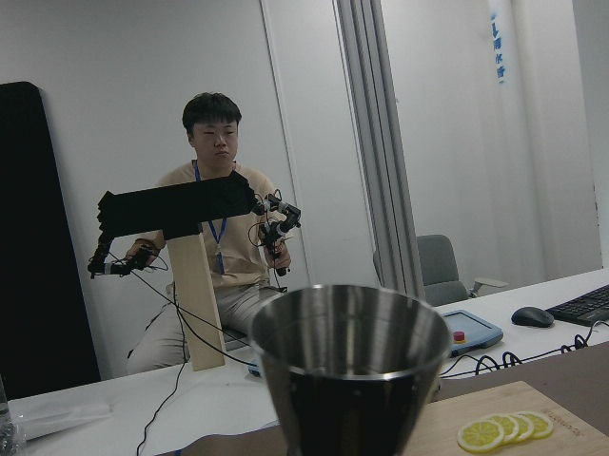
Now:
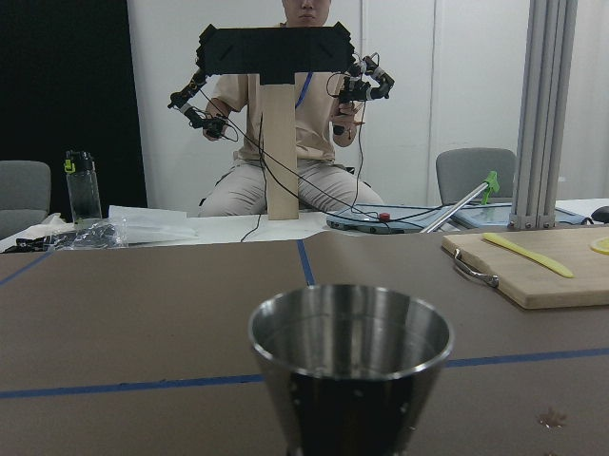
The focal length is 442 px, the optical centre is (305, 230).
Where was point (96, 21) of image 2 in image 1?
[23, 171]
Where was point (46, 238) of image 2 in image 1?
out of view
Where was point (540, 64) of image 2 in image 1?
[386, 239]
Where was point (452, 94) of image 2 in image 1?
hidden
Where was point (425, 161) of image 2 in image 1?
[370, 250]
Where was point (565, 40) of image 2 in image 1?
[405, 213]
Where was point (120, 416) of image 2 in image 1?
out of view
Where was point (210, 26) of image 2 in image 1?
[108, 192]
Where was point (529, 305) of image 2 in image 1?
out of view
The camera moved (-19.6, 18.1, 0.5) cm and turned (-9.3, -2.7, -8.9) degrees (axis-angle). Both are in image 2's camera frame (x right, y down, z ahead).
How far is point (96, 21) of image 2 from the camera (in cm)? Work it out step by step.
In image 1: (23, 171)
Lens distortion: small
Without the rotation = (23, 171) rotated by (9.3, 2.7, 8.9) degrees = (58, 56)
Shift in x = 58 - 96 = -38 px
Pixels from centre = 58 - 305 = -247 px
Depth = (focal length × move right - pixels from centre × move ahead) / shift = (442 × (-19.6) - (-247) × 0.5) / (-38) = (-8663.2 - (-123.5)) / (-38) = -8539.7 / (-38) = 224.7 cm
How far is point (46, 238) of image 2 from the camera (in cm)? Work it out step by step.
In image 1: out of view, so can't triangulate
Estimated depth ≈ 96.9 cm
